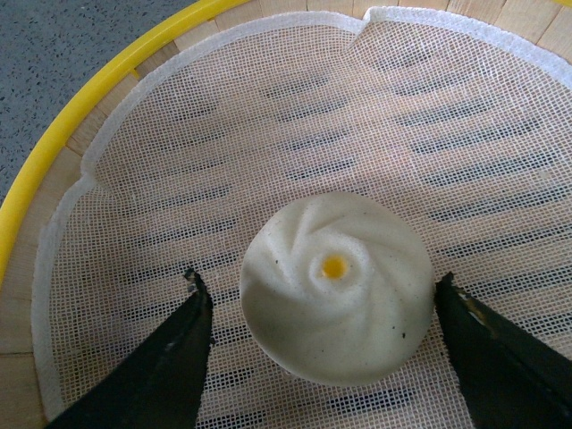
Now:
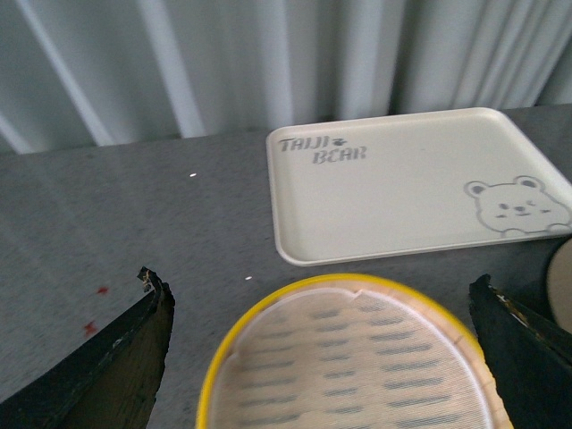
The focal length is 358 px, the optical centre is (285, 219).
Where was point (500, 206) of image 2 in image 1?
out of view
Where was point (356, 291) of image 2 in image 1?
[362, 14]
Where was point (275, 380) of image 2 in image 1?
[193, 222]
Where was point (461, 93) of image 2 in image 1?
out of view
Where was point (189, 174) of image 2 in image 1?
out of view
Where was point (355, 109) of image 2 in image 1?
out of view
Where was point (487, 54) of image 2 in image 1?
out of view
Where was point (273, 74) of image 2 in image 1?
out of view
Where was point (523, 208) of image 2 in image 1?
out of view
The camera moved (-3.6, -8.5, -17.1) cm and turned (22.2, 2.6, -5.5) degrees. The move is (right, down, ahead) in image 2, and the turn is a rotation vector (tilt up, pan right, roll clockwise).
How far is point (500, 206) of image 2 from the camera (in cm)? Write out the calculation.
In image 1: out of view, so can't triangulate
Estimated depth ≈ 45.2 cm
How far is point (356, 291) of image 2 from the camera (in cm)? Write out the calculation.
In image 1: (362, 14)
Lens distortion: small
With the camera's turn undone = (362, 14) rotated by (-22.2, -2.6, 5.5) degrees = (347, 178)
Shift in y = 178 - 291 = -113 px
Pixels from centre = 178 - 219 = -41 px
Depth = (focal length * move down - pixels from centre * move ahead) / shift = (358 * (-8.5) - (-41) * (-17.1)) / (-113) = (-3043 - 701.1) / (-113) = -3744.1 / (-113) = 33.1 cm
